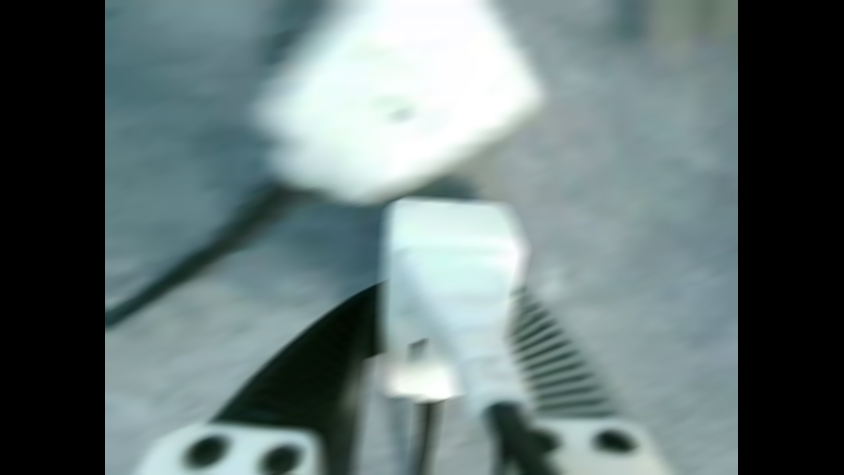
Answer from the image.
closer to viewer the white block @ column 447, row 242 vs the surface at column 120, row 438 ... The white block @ column 447, row 242
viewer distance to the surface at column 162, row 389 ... 0.17 metres
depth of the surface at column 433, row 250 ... 0.10 metres
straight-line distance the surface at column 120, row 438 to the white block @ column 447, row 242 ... 0.17 metres
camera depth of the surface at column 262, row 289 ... 0.15 metres
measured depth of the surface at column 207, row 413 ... 0.18 metres
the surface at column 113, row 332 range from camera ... 0.15 metres
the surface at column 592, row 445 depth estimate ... 0.07 metres
